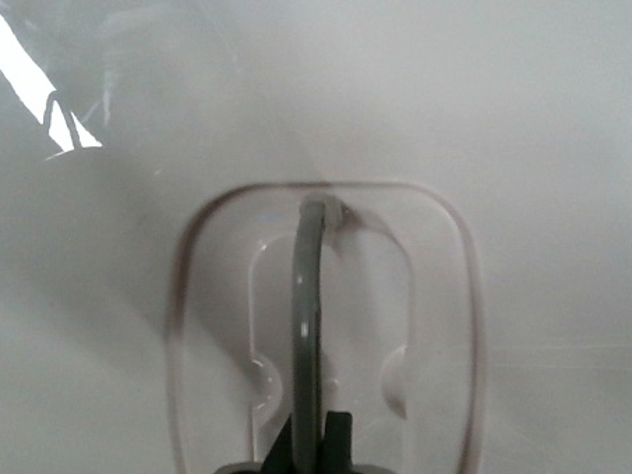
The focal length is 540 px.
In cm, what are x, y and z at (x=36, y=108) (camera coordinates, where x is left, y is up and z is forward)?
(7.7, 3.6, 15.5)

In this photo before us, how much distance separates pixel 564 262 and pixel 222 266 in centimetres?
10.5

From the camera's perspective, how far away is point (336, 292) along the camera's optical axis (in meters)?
0.164

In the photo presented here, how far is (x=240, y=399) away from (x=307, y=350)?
0.134ft

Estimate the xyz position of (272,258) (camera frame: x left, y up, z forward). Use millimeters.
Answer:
(13, -7, 161)

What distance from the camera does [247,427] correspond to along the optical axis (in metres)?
0.164

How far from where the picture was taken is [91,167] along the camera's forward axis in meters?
0.158

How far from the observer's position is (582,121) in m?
0.160

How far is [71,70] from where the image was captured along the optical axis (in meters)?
0.156

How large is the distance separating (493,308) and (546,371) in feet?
0.089

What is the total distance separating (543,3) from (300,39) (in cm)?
7.2

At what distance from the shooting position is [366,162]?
0.160 m

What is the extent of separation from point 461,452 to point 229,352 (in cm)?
8.1

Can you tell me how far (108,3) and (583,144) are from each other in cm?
14.3

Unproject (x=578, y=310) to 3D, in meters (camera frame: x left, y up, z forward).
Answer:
(-0.083, -0.023, 0.165)

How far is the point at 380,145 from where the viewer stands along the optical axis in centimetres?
15.9

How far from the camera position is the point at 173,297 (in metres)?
0.164

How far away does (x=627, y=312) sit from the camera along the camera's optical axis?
0.543 feet
